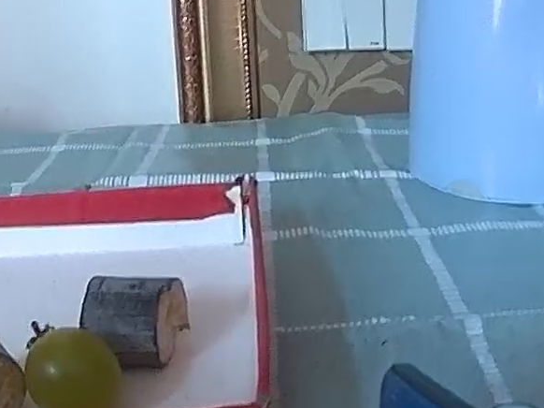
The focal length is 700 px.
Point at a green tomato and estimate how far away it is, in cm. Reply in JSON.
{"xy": [74, 377], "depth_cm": 23.2}
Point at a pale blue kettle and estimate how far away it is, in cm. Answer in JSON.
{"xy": [521, 94], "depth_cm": 40.9}
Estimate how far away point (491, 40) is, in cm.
41.4
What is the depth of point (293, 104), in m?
0.74
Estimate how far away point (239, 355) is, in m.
0.28
